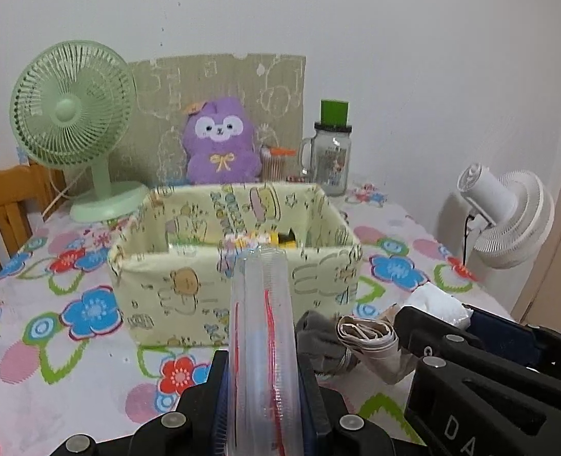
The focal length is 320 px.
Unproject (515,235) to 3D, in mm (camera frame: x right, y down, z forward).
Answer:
(567, -8, 610)

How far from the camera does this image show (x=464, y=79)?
27.01 inches

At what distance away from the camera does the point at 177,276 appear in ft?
0.701

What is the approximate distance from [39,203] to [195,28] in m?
0.521

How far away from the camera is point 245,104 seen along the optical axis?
25.32 inches

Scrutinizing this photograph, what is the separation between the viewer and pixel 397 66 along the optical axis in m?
0.655

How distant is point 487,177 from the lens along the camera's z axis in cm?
64.0

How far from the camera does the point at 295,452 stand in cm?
7.1

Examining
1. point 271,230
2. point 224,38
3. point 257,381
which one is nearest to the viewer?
point 257,381

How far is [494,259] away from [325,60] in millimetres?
619

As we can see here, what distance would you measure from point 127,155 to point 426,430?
71.7 centimetres

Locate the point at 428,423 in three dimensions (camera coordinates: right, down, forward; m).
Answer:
(0.040, 0.048, 0.063)

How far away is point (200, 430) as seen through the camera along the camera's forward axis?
6.5 centimetres

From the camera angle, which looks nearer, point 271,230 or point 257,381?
point 257,381

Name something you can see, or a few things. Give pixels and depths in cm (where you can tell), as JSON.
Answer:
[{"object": "yellow fabric bin", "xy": [174, 293], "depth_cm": 22.2}, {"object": "clear plastic packet", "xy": [264, 383]}]

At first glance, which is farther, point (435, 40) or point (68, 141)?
point (435, 40)

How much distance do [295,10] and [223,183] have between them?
16.50 inches

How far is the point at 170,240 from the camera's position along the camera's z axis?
36.0 centimetres
